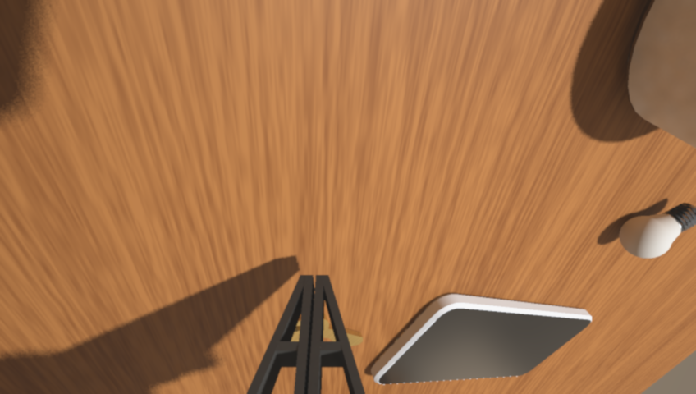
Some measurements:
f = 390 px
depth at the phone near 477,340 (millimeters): 214
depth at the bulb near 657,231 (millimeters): 182
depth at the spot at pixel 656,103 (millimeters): 119
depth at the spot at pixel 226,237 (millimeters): 120
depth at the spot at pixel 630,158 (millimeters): 162
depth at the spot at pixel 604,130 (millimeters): 145
